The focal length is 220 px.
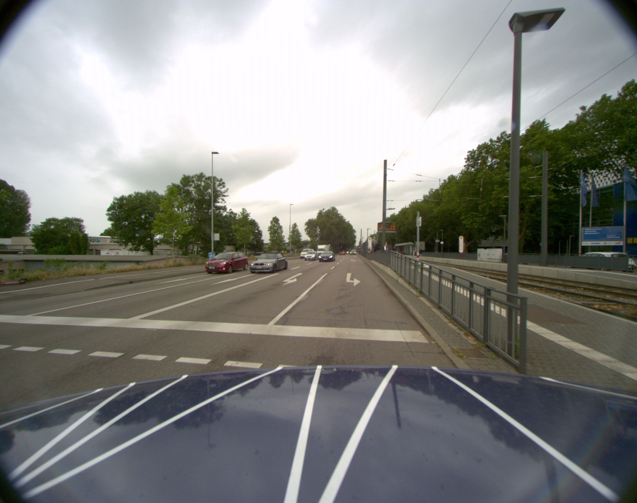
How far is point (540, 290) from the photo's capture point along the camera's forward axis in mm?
9168

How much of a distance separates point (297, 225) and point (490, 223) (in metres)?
40.3

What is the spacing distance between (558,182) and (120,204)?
233ft

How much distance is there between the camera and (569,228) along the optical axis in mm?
54057

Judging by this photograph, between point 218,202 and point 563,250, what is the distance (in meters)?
83.2

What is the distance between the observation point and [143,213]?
4034 cm

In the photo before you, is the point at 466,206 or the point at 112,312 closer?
the point at 112,312

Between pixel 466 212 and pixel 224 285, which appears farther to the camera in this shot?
pixel 466 212

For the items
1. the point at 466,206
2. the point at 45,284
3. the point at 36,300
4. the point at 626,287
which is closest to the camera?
the point at 36,300

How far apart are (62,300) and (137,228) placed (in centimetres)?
4245

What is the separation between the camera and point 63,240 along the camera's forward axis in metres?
53.8

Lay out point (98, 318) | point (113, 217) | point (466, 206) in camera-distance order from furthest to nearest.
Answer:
point (113, 217), point (466, 206), point (98, 318)

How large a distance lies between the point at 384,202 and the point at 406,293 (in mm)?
12337

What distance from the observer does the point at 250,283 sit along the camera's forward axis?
37.3ft

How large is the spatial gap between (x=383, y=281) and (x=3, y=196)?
60.7ft

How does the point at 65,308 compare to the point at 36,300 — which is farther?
the point at 36,300

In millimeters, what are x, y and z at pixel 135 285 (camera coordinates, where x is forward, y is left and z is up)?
(11341, 9343, -1584)

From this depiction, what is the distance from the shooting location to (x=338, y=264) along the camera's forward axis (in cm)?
2582

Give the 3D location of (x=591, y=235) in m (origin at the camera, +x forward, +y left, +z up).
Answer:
(25.85, -31.42, 2.14)

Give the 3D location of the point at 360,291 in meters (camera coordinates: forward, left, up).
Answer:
(8.92, -1.61, -1.49)

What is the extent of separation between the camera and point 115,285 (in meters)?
10.7

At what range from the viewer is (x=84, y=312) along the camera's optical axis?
20.8 feet

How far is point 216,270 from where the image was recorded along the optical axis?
1508cm
